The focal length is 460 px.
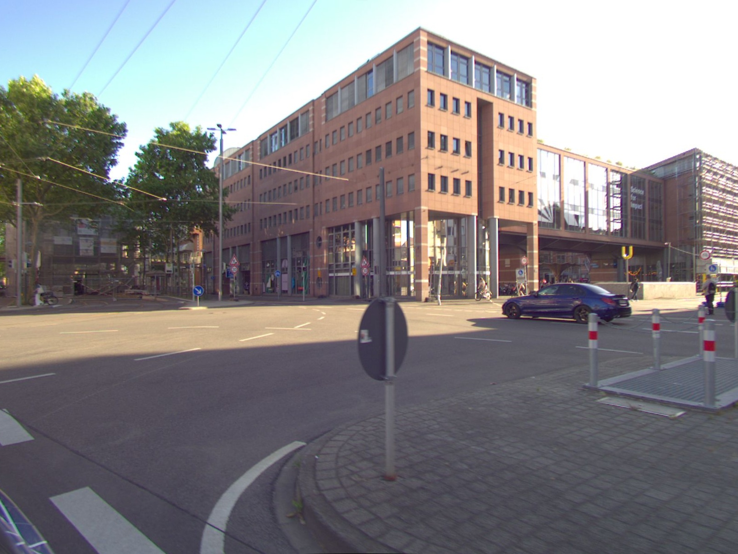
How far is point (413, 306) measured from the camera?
38669 millimetres

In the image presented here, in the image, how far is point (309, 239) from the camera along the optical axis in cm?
4830

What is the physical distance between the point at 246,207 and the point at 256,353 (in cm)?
5204

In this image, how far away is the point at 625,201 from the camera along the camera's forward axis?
6546 centimetres

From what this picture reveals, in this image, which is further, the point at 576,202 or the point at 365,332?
the point at 576,202

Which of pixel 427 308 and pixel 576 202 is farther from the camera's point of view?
pixel 576 202

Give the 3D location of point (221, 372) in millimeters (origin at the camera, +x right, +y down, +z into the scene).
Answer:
(-3443, 2167, 10673)

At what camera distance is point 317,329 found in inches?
833

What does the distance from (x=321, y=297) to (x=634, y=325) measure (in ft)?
111

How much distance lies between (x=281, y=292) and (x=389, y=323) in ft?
106

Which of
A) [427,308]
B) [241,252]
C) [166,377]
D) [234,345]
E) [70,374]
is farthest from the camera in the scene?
[241,252]

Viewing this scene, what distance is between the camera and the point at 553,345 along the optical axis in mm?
14044

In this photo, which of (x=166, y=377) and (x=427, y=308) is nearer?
(x=166, y=377)

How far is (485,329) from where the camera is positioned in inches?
770

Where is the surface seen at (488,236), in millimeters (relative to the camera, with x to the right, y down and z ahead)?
(10847, -3586, 41837)

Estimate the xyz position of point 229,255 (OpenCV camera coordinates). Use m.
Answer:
(-20.60, -3.09, 67.91)

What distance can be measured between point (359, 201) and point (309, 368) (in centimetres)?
3124

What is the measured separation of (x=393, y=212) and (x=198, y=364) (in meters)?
26.8

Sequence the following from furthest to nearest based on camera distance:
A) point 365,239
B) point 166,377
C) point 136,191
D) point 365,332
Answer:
1. point 136,191
2. point 365,239
3. point 365,332
4. point 166,377

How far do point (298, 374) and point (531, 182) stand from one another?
3802cm

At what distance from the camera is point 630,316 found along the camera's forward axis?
1492 centimetres

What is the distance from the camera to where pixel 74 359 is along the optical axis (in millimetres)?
14127

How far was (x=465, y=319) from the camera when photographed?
25.9m
